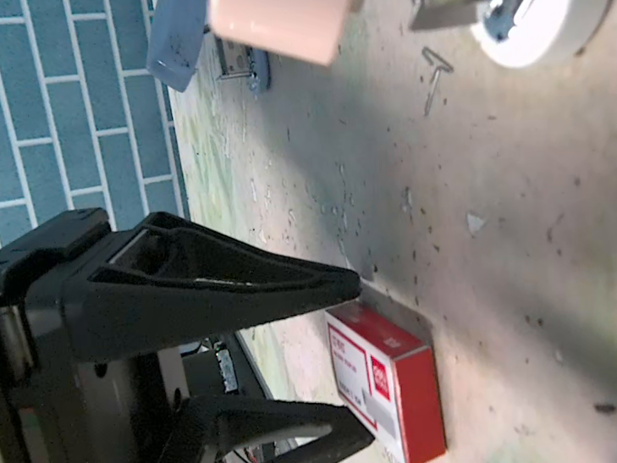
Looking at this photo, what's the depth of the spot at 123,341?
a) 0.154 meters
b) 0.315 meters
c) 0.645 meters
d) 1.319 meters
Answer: a) 0.154 meters
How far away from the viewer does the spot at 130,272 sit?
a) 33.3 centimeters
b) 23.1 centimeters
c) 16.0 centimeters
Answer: c) 16.0 centimeters
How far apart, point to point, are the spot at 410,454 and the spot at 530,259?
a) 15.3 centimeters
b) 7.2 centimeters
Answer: b) 7.2 centimeters
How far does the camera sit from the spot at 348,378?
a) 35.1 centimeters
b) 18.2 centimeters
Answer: b) 18.2 centimeters
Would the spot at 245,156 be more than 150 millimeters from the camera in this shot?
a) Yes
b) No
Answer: a) Yes
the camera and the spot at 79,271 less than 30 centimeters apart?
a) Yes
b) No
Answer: a) Yes
